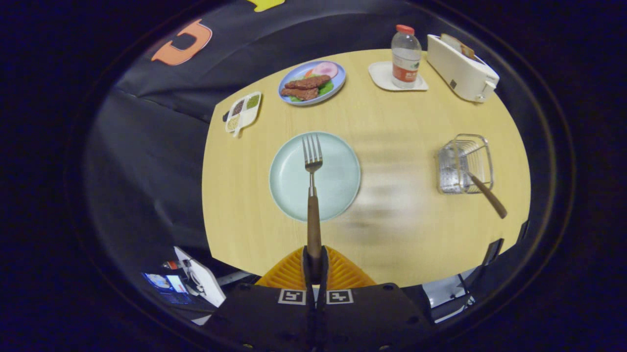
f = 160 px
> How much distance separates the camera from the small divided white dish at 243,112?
Approximately 17.5in.
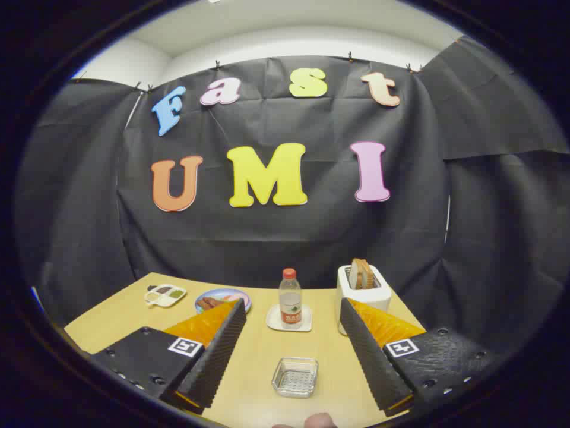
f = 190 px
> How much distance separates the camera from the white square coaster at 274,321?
Approximately 19.2in.
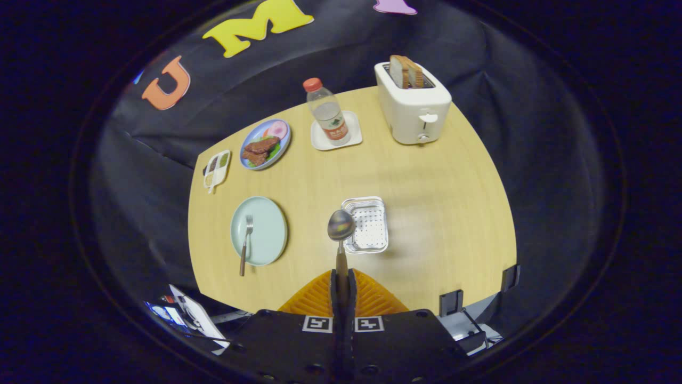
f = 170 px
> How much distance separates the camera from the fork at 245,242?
Approximately 15.7in.
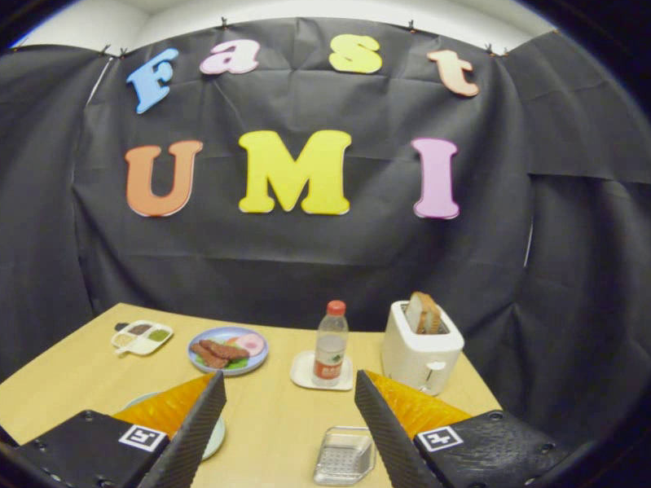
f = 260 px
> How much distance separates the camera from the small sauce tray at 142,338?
Approximately 21.0in.
